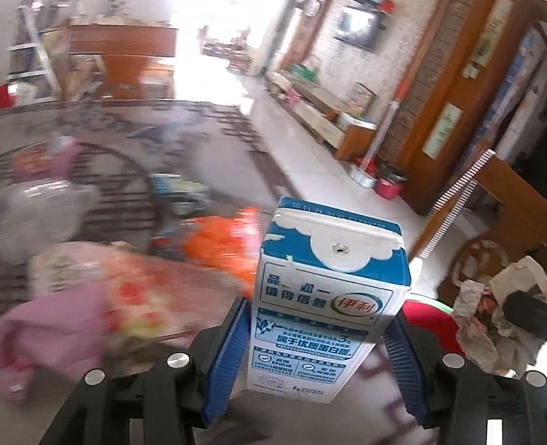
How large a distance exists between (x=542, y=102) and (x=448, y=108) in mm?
1523

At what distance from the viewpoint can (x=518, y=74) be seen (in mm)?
1544

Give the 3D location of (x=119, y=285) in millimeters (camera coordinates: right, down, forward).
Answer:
(-114, 44, 192)

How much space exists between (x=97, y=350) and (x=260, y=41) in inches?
203.68

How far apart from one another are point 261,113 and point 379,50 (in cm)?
143.3

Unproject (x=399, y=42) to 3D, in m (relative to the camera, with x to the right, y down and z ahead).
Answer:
(1.139, -1.751, 2.275)

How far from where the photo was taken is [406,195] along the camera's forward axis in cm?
236.5

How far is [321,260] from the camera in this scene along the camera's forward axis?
0.09 meters

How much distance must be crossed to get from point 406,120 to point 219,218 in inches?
95.38

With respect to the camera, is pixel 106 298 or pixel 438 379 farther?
pixel 106 298

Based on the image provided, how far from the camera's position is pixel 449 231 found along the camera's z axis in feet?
7.26

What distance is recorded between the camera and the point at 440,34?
1809mm

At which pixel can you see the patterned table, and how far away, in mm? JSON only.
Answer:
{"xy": [90, 176], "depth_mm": 385}

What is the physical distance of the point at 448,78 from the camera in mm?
1834

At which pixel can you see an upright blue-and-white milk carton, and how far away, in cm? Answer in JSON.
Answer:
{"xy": [326, 307], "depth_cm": 9.3}

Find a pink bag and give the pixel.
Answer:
[47,331]

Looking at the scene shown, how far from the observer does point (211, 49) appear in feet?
14.48

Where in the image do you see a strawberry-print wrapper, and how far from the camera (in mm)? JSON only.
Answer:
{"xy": [148, 292], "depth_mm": 199}

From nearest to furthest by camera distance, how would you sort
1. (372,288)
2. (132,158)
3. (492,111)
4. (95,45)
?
(372,288)
(132,158)
(95,45)
(492,111)

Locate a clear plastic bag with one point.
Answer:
(42, 205)

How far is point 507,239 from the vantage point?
1.717 ft

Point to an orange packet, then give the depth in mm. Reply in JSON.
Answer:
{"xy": [220, 239], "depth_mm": 300}

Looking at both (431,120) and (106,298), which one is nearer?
(106,298)
